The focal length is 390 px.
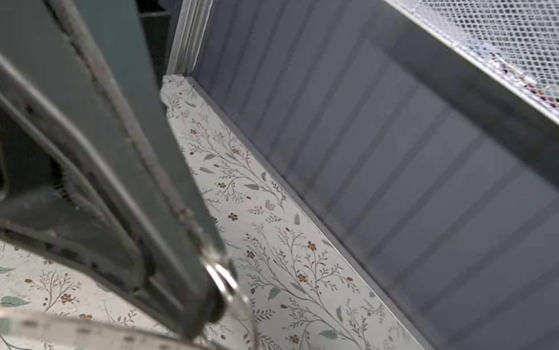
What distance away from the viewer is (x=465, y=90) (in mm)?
582

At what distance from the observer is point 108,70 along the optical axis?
0.238 ft

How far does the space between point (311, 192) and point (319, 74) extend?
205mm

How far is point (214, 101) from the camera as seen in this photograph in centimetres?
88.5

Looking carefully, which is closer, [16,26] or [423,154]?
[16,26]

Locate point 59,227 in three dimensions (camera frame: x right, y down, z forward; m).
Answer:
(-0.052, 0.012, 0.083)

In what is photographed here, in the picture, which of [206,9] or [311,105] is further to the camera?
[206,9]

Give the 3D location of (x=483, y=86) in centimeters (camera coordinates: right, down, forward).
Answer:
(25.6, -10.2, 56.8)

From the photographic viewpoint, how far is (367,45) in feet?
2.168

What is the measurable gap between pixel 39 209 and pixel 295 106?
2.292ft

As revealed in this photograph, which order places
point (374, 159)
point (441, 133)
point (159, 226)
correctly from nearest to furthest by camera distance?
point (159, 226) < point (441, 133) < point (374, 159)

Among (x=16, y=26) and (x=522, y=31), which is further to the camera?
(x=522, y=31)

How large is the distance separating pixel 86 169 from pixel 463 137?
1.960 ft

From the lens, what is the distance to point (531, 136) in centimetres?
54.3

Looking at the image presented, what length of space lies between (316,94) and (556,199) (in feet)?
1.232

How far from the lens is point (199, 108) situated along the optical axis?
2.761 ft

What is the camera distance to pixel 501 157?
56.6cm

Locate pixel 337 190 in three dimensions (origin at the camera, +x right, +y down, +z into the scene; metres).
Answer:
(0.098, 0.031, 0.742)

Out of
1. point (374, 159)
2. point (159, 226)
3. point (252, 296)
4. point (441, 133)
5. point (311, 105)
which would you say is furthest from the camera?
point (311, 105)

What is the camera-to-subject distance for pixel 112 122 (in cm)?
6.7

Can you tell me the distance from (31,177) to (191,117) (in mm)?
732

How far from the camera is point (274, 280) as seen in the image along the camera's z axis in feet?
1.931

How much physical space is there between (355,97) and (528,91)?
0.933 ft
